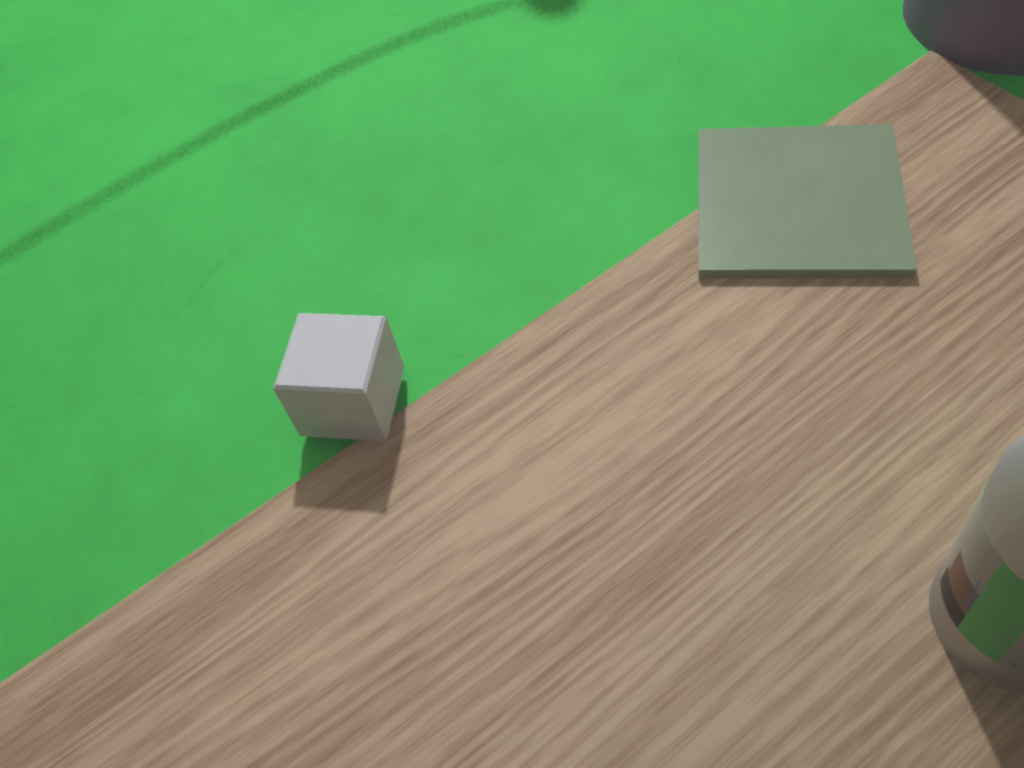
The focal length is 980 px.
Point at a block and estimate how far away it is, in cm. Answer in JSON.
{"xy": [340, 376], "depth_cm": 31.9}
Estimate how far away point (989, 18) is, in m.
0.393
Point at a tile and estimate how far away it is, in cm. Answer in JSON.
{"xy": [802, 203], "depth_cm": 37.2}
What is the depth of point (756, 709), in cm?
27.4
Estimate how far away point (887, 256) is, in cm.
35.3
